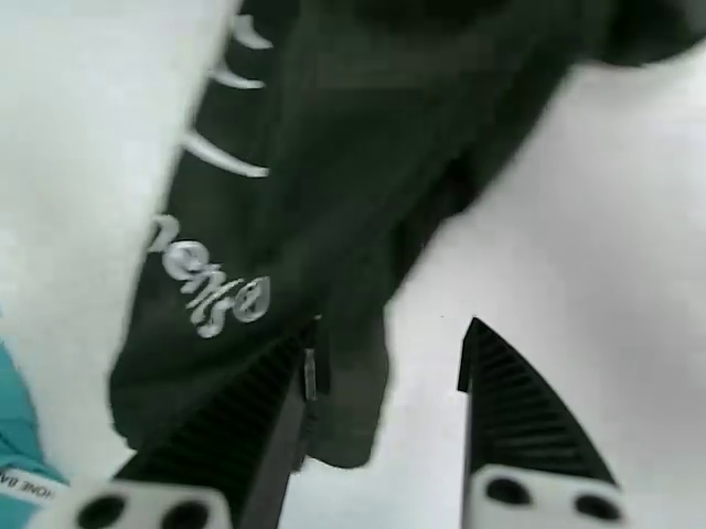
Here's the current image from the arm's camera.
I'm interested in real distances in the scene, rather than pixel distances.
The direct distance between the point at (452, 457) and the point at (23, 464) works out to 16.5 centimeters.
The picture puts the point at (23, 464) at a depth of 19.4 centimeters.
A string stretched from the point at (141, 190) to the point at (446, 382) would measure 12.7 centimeters.
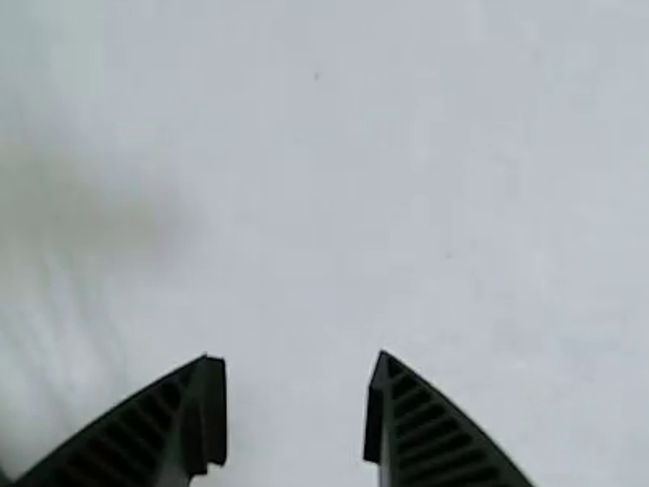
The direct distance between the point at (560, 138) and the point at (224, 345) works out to 8.7 centimeters.
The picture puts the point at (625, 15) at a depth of 15.6 centimeters.
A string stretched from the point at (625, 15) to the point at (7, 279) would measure 14.2 centimeters.
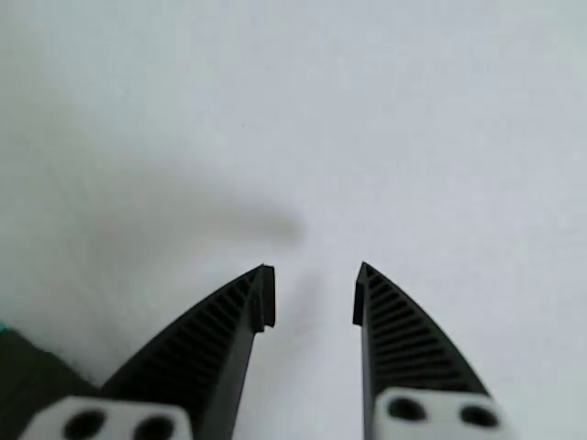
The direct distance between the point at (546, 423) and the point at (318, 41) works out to 18.1 centimeters.
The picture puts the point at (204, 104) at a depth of 12.3 centimeters.
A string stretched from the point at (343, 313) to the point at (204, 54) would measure 9.9 centimeters.
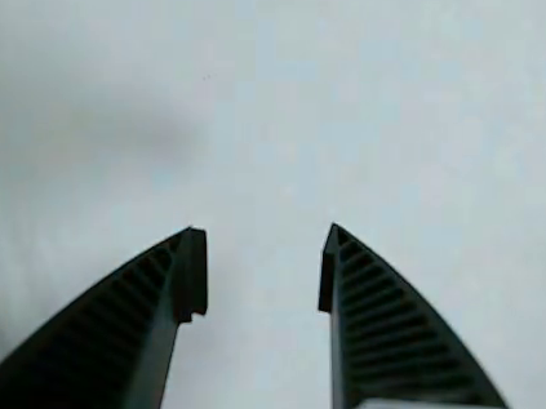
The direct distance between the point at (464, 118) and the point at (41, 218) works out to 11.8 centimeters.
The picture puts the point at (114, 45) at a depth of 14.6 centimeters.
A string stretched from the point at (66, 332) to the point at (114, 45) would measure 8.0 centimeters.
